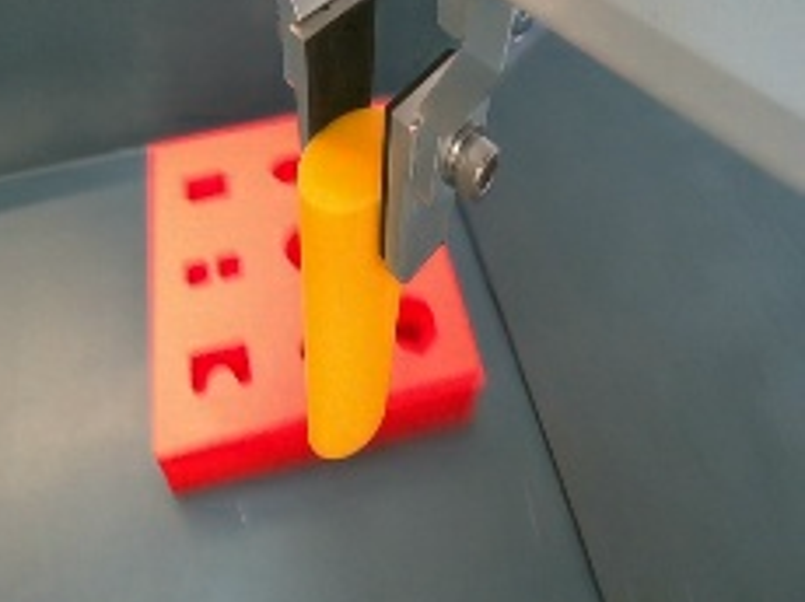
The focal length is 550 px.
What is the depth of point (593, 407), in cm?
39.2
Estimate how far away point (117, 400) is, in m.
0.428
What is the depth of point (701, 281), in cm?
35.3
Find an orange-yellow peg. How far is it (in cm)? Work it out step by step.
Position in the image: (348, 295)
Edges: (344, 117), (355, 450)
Span in pixels = sqrt((355 - 344)^2 + (450 - 117)^2) = 333 px
True span: about 10.3 cm
Depth = focal length * true span / span in pixels = 550 * 10.3 / 333 = 17.0 cm
